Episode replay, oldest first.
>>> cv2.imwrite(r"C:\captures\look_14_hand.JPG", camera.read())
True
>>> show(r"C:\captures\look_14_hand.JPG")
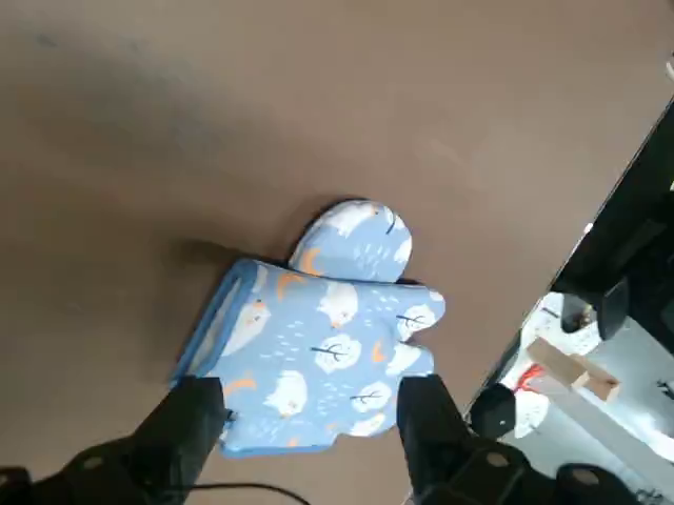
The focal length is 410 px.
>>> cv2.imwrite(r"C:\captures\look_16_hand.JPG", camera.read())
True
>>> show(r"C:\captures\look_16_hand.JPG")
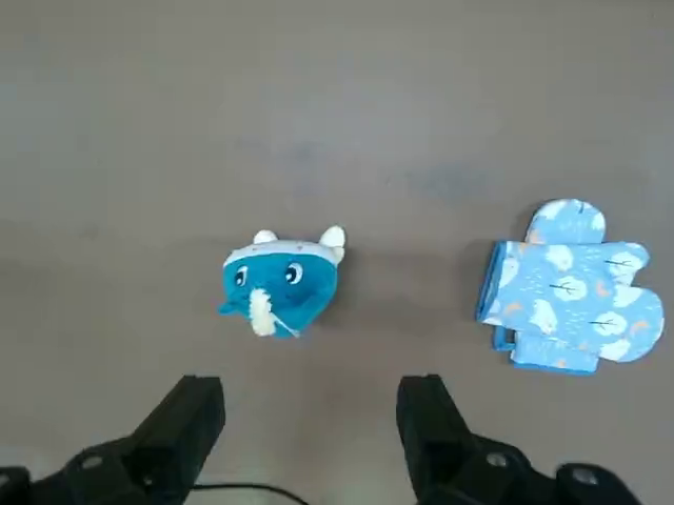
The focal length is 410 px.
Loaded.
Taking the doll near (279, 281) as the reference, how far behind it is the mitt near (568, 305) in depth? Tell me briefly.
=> 147 millimetres farther.
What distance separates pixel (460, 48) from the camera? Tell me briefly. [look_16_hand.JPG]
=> Around 563 millimetres.
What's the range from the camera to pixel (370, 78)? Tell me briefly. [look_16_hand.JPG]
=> Close to 576 millimetres.
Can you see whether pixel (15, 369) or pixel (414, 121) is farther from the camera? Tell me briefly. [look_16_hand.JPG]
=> Probably pixel (15, 369).
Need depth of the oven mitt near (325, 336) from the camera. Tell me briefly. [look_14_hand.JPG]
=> The camera is 332 millimetres from the oven mitt near (325, 336).
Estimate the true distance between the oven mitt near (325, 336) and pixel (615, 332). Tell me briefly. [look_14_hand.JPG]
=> About 1008 millimetres.
